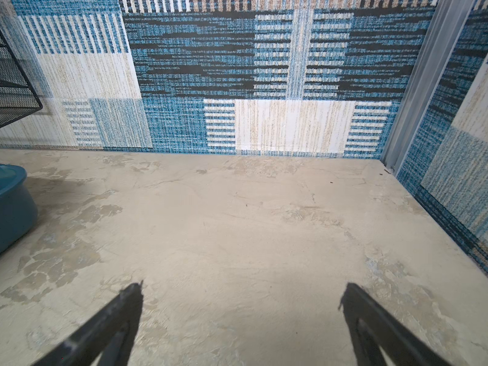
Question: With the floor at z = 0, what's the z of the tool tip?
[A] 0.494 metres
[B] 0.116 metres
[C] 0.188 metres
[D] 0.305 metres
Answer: [B] 0.116 metres

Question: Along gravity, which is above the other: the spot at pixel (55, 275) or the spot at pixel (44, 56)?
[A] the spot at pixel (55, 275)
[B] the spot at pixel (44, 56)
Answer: [B] the spot at pixel (44, 56)

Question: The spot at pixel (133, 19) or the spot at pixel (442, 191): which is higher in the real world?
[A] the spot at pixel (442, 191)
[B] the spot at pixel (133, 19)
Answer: [B] the spot at pixel (133, 19)

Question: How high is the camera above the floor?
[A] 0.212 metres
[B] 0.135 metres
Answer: [A] 0.212 metres

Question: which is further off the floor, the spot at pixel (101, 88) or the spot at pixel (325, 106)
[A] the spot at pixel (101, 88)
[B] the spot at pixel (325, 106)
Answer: [A] the spot at pixel (101, 88)

